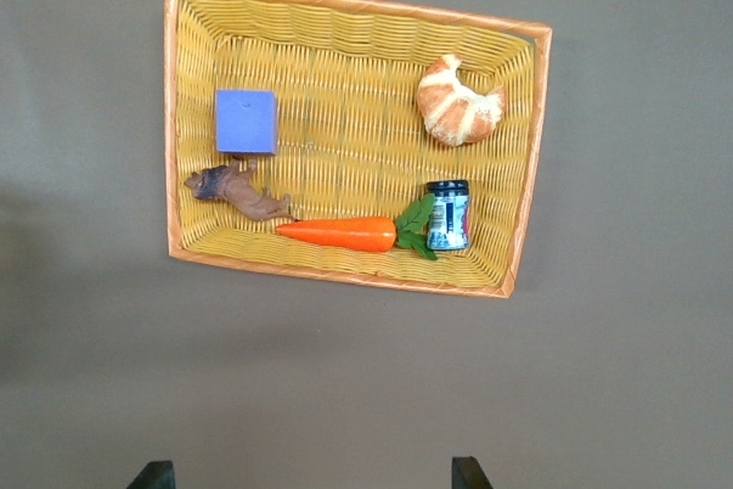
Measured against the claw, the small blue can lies right.
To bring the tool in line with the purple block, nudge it left.
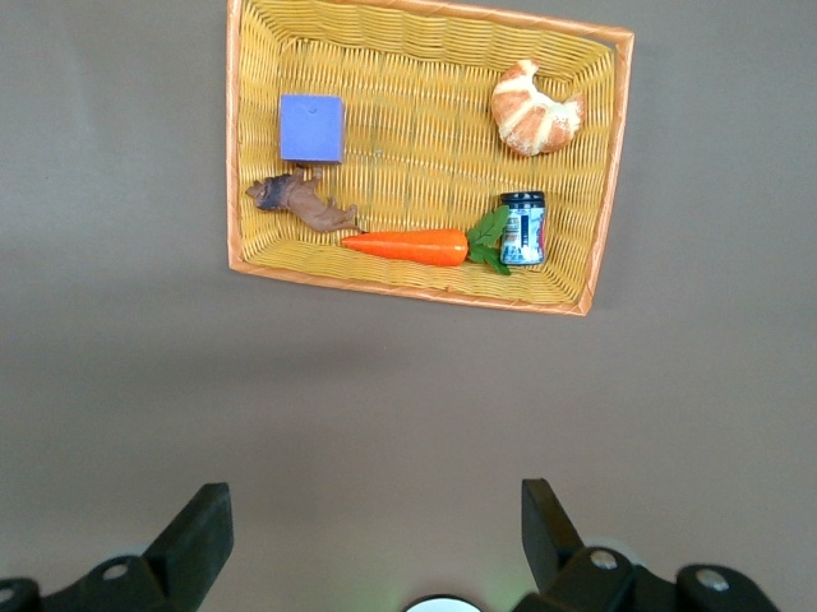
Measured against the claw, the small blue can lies right.
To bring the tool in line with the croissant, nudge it right.
